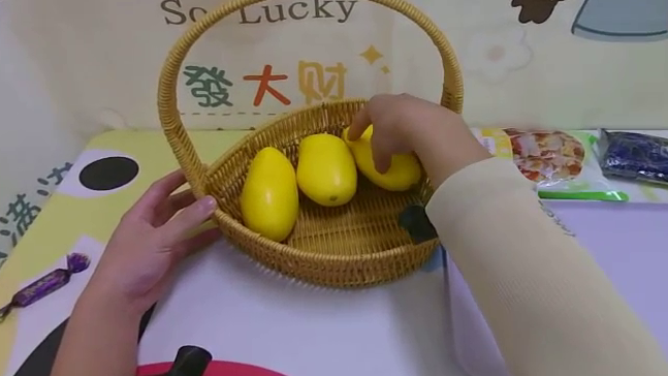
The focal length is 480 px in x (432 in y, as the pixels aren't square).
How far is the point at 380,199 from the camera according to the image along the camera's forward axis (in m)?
0.545

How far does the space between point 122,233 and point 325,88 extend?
0.301 metres

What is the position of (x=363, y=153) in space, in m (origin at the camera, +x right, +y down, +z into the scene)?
(0.033, -0.043, 0.534)

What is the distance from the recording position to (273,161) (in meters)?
0.521

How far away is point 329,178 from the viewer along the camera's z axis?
505mm

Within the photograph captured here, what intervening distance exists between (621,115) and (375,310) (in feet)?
1.413

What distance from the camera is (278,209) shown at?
0.486 metres

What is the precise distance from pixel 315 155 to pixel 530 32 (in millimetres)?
300

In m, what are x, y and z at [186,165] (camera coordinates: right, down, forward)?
(-0.127, -0.022, 0.431)

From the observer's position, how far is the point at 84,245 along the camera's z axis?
54.2 centimetres

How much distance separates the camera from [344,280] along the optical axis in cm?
46.7

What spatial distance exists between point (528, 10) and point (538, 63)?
0.248 feet

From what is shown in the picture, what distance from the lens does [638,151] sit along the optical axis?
54.2cm

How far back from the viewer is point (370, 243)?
19.60 inches

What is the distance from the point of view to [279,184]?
50.0 cm

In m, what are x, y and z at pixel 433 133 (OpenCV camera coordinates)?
(0.079, -0.048, 0.373)
